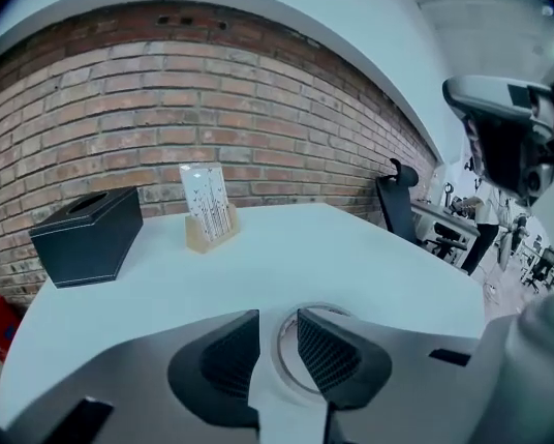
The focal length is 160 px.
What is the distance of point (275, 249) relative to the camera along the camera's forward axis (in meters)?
0.29

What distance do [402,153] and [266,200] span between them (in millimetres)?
1341

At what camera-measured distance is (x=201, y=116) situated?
422mm

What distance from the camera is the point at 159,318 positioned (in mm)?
133

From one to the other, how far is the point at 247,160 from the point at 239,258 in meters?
0.41

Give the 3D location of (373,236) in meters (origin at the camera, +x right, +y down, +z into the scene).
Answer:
(0.262, 0.037, 0.378)

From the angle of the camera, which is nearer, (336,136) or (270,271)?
(270,271)

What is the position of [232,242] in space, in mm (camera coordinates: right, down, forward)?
(-88, 40, 298)

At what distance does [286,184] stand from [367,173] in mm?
632

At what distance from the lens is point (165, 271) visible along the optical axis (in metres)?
0.20

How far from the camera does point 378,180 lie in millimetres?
817

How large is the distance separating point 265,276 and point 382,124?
1213mm

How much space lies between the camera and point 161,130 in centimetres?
38.2

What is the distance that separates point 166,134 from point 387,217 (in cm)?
108.9

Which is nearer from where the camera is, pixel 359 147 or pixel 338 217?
pixel 338 217

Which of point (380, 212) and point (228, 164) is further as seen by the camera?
point (380, 212)

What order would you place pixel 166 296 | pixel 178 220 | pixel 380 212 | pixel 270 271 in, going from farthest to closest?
pixel 380 212, pixel 178 220, pixel 270 271, pixel 166 296

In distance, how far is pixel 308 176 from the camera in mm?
709

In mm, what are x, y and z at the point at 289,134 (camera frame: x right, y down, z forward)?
(49, -355, 587)

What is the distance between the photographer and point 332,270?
0.24m

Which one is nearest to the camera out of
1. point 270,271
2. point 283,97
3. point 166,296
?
point 166,296

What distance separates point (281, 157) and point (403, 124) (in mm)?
1223

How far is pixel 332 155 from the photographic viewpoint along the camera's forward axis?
73.1cm
